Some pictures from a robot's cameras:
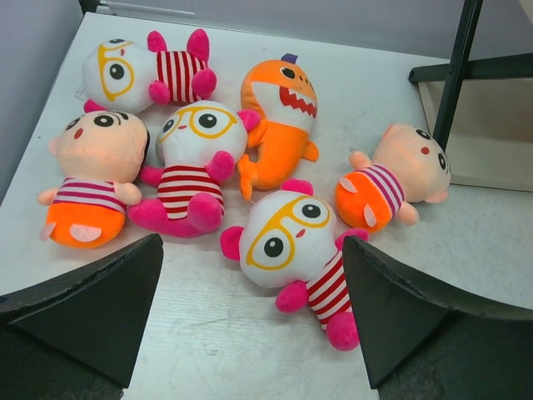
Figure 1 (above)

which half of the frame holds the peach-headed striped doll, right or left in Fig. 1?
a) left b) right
a

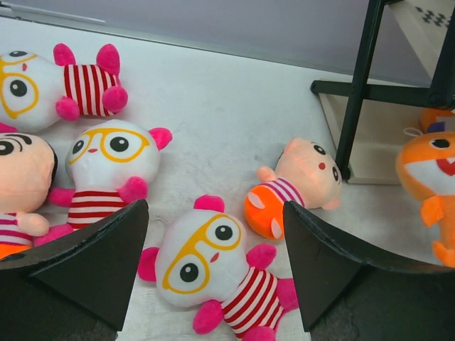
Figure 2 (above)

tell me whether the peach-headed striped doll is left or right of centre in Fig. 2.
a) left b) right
b

